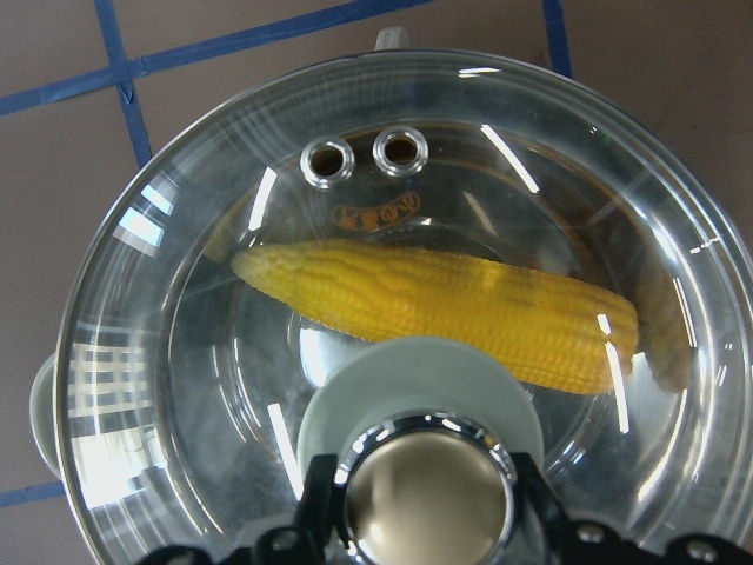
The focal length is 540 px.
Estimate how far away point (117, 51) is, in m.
0.306
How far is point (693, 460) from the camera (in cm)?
20.5
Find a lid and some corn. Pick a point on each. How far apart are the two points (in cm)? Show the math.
Lid: pixel (374, 197), depth: about 23.1 cm
Corn: pixel (532, 318), depth: about 22.4 cm
Gap across the image: about 8.3 cm
Depth gap = 23.1 - 22.4 = 0.7 cm
Straight-line distance = sqrt(gap across the image^2 + depth gap^2) = sqrt(8.3^2 + 0.7^2) = 8.3 cm
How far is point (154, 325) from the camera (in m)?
0.208
